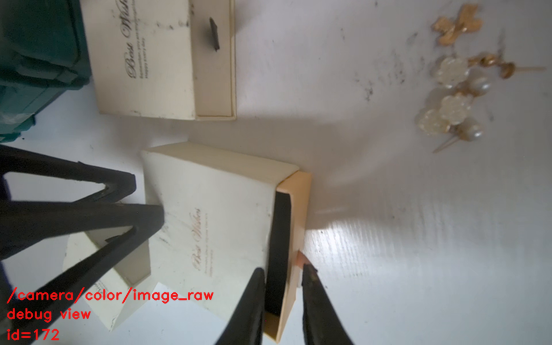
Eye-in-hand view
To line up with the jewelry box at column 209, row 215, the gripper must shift left.
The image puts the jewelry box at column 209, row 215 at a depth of 107 mm.
